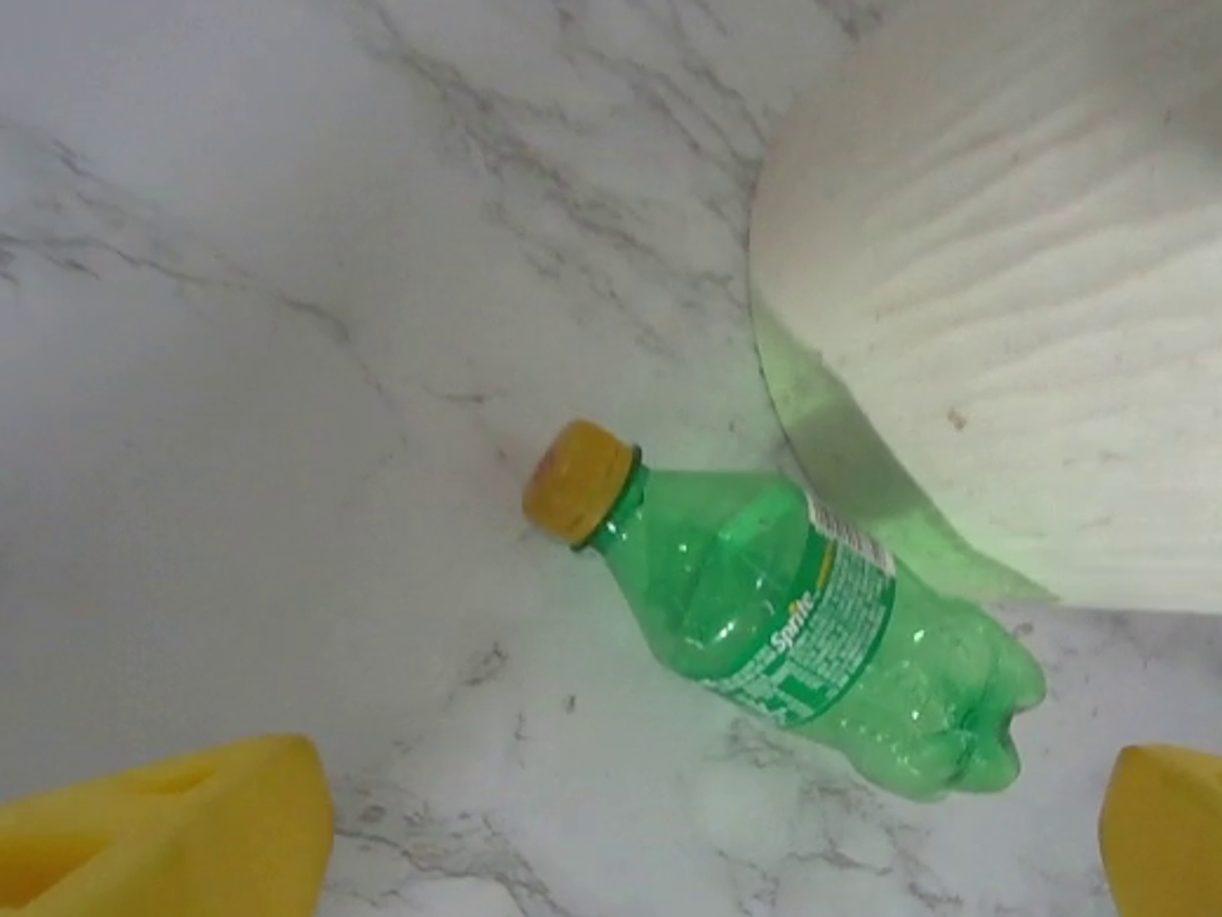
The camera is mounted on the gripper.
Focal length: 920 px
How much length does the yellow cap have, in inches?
1.1
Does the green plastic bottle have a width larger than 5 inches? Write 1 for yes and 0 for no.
0
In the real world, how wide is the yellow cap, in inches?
0.8
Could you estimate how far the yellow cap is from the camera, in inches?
8.9
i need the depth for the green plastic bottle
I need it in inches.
9.1
